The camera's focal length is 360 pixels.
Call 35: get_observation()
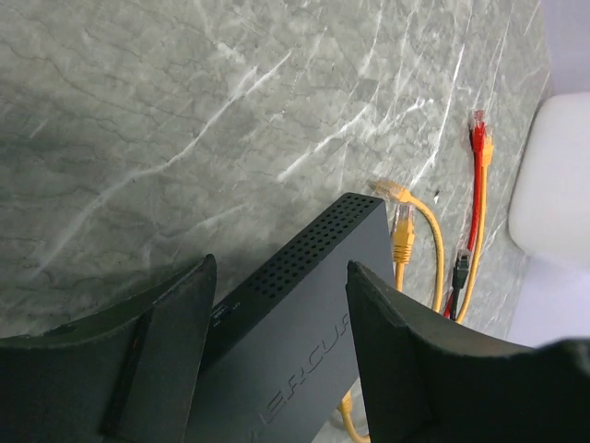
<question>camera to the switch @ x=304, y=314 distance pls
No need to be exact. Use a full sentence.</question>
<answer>The range from the camera to the switch @ x=304, y=314 is 17 cm.</answer>
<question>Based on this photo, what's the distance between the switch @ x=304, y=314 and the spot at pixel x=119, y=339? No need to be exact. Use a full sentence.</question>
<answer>In the real scene, the switch @ x=304, y=314 and the spot at pixel x=119, y=339 are separated by 11 cm, point to point.</answer>
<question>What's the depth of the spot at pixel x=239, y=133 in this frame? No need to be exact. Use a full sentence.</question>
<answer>The distance from the camera to the spot at pixel x=239, y=133 is 15 cm.</answer>
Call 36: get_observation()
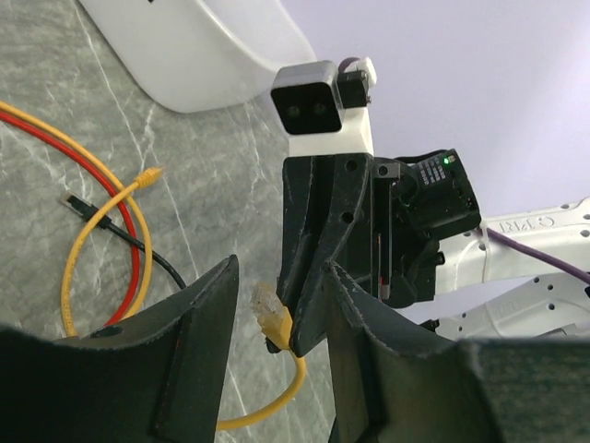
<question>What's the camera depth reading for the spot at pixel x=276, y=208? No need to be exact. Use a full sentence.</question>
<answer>In this image, the depth of the spot at pixel x=276, y=208 is roughly 59 cm.</answer>
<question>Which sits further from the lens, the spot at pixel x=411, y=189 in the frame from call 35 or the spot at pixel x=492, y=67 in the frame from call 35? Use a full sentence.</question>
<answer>Of the spot at pixel x=492, y=67 in the frame from call 35 and the spot at pixel x=411, y=189 in the frame from call 35, the camera is farther from the spot at pixel x=492, y=67 in the frame from call 35.</answer>
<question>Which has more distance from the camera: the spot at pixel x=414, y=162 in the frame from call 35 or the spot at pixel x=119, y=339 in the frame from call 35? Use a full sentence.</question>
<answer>In terms of distance to the camera, between the spot at pixel x=119, y=339 in the frame from call 35 and the spot at pixel x=414, y=162 in the frame from call 35 the larger belongs to the spot at pixel x=414, y=162 in the frame from call 35.</answer>
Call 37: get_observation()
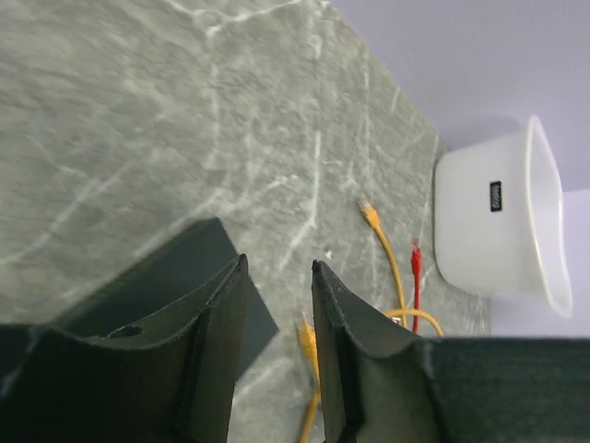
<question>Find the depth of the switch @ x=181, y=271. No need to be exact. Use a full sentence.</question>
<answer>The depth at the switch @ x=181, y=271 is 21 cm.</answer>
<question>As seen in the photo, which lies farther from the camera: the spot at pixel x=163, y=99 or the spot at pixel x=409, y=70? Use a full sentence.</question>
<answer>Between the spot at pixel x=163, y=99 and the spot at pixel x=409, y=70, the greater distance from the camera belongs to the spot at pixel x=409, y=70.</answer>
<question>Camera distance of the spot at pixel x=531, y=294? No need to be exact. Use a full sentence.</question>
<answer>The spot at pixel x=531, y=294 is at a depth of 49 cm.</answer>
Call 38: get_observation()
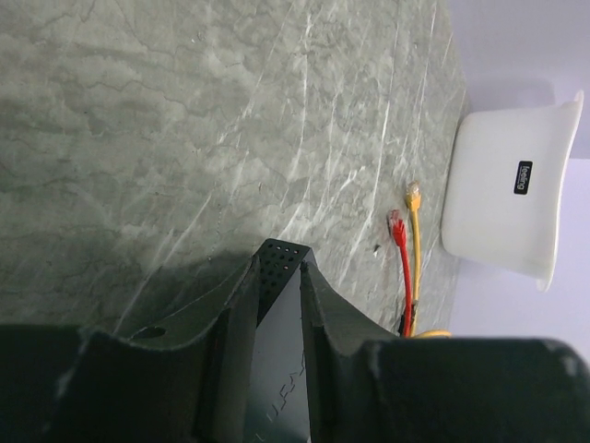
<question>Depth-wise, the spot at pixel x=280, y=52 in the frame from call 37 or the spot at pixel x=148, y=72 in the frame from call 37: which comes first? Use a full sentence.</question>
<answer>Comparing the spot at pixel x=280, y=52 in the frame from call 37 with the spot at pixel x=148, y=72 in the frame from call 37, the nearer to the camera is the spot at pixel x=148, y=72 in the frame from call 37.</answer>
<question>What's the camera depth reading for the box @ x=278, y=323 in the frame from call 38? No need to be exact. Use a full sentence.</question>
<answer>The depth at the box @ x=278, y=323 in the frame from call 38 is 16 cm.</answer>
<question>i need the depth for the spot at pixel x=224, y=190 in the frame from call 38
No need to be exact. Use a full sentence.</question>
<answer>The picture puts the spot at pixel x=224, y=190 in the frame from call 38 at a depth of 15 cm.</answer>
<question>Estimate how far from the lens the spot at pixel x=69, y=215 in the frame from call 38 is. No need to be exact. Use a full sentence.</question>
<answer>The distance between the lens and the spot at pixel x=69, y=215 in the frame from call 38 is 10 cm.</answer>
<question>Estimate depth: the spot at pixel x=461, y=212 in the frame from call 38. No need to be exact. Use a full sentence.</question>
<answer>The depth at the spot at pixel x=461, y=212 in the frame from call 38 is 53 cm.</answer>
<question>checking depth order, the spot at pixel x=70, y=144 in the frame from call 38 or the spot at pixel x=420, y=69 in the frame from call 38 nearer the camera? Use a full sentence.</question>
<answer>From the camera's viewpoint, the closer of the spot at pixel x=70, y=144 in the frame from call 38 and the spot at pixel x=420, y=69 in the frame from call 38 is the spot at pixel x=70, y=144 in the frame from call 38.</answer>
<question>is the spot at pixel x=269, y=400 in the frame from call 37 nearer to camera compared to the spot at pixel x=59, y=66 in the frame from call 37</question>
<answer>nope</answer>
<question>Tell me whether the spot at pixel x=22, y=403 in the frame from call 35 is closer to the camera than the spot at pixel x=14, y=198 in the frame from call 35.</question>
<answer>yep</answer>
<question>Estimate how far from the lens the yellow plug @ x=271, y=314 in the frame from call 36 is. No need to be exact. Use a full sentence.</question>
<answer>From the lens, the yellow plug @ x=271, y=314 in the frame from call 36 is about 15 cm away.</answer>
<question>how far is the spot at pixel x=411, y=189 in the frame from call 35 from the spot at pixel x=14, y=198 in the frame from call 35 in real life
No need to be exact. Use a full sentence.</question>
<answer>The vector from the spot at pixel x=14, y=198 in the frame from call 35 to the spot at pixel x=411, y=189 in the frame from call 35 has a length of 25 cm.</answer>
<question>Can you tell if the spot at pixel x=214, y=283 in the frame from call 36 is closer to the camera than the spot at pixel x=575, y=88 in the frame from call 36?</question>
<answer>yep</answer>
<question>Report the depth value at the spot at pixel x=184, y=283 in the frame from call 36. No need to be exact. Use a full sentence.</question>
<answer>Measured from the camera, the spot at pixel x=184, y=283 in the frame from call 36 is 37 cm away.</answer>
